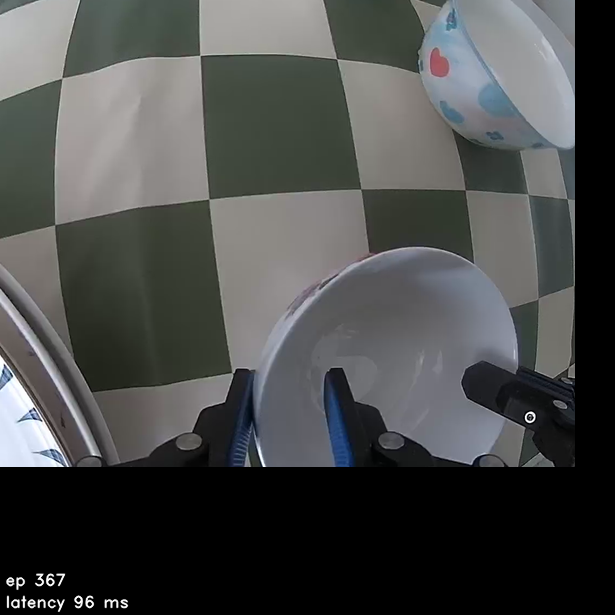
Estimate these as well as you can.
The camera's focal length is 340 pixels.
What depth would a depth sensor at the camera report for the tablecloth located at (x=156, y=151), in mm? About 145 millimetres from the camera.
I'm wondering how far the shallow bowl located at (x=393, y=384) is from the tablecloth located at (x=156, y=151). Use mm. 161 millimetres or so.
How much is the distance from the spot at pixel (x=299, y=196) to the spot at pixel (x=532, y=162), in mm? My estimate is 206 millimetres.
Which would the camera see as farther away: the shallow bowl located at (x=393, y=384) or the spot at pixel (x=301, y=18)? Looks like the spot at pixel (x=301, y=18).
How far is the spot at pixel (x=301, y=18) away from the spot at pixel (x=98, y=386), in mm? Looks like 228 millimetres.
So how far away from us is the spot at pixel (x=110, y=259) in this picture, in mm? That's 135 millimetres.
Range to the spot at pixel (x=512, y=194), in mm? 203 millimetres or so.
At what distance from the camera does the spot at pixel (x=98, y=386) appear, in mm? Estimated at 125 millimetres.
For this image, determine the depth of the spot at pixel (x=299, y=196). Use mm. Looks like 160 millimetres.
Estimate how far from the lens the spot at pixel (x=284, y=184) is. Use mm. The spot at pixel (x=284, y=184) sits about 159 millimetres away.
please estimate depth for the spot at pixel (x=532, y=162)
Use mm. That's 216 millimetres.
